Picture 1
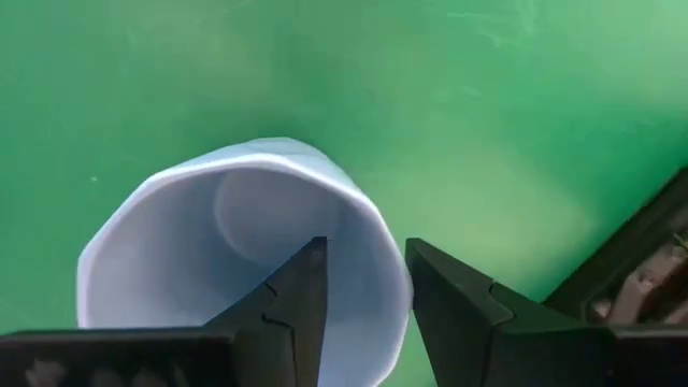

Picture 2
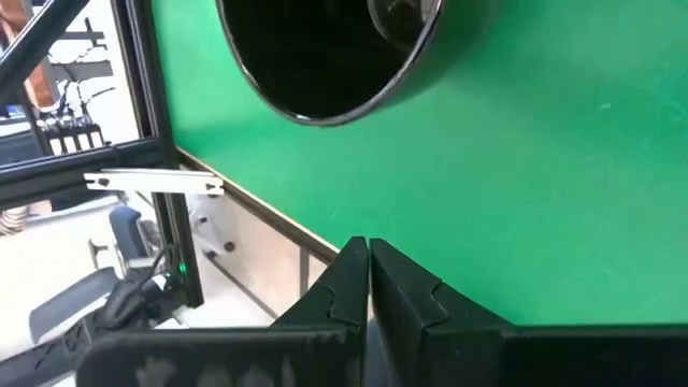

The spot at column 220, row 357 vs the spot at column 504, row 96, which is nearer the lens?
the spot at column 220, row 357
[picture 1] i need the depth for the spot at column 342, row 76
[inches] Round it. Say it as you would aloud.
six inches
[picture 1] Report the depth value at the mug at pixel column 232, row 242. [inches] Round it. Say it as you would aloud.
six inches
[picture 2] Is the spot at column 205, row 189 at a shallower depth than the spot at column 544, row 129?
nope
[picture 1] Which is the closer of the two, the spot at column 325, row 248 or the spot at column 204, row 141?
the spot at column 325, row 248
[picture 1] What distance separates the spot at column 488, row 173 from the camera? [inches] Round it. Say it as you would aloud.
seven inches
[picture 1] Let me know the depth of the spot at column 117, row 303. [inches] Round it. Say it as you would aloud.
three inches
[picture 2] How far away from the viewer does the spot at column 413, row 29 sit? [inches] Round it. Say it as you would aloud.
seven inches
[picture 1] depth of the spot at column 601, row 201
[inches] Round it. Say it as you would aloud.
seven inches
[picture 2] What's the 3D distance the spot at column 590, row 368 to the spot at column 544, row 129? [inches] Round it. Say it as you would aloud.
six inches
